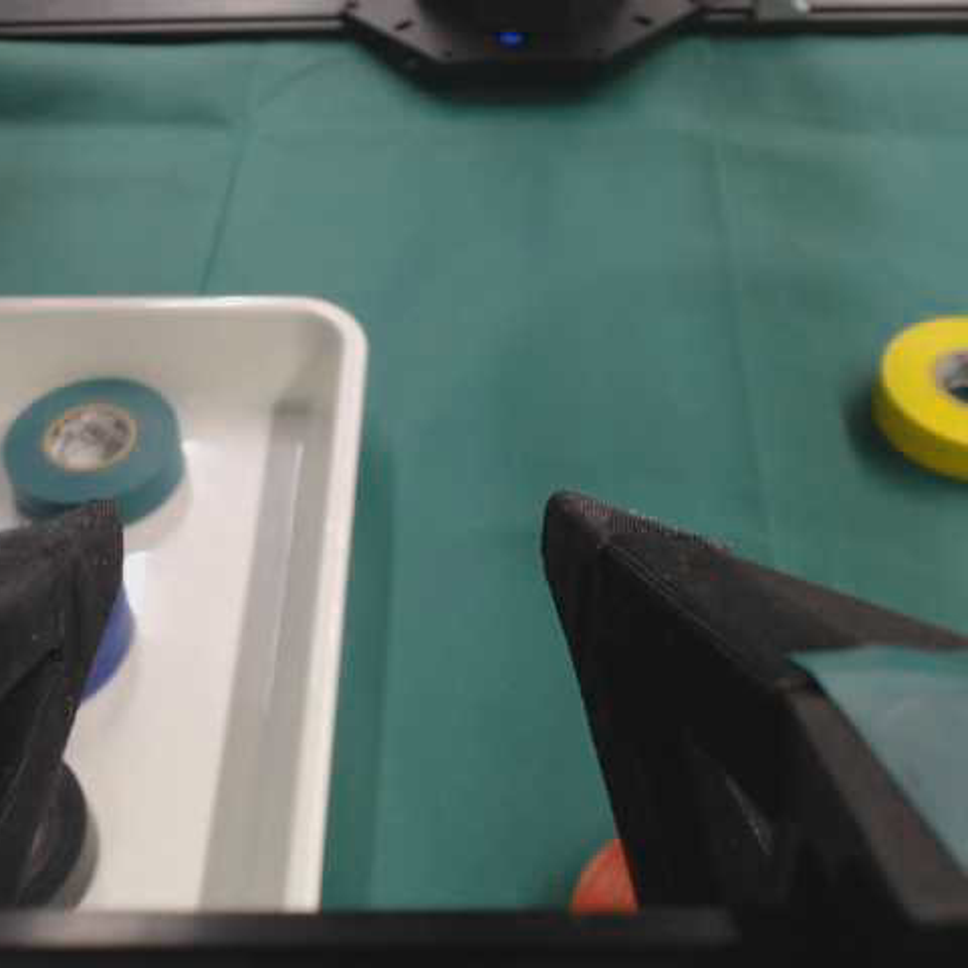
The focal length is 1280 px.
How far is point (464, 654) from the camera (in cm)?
45.5
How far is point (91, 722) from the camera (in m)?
0.45
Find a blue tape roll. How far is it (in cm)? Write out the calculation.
Position in the image: (95, 438)
Endpoints: (5, 451), (180, 451)
Apparent size = 180 - 5 = 175 px
Physical size ~ 6.9 cm
Distance = focal length * physical size / apparent size = 1280 * 6.9 / 175 = 50.5 cm
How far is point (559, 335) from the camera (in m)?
0.56
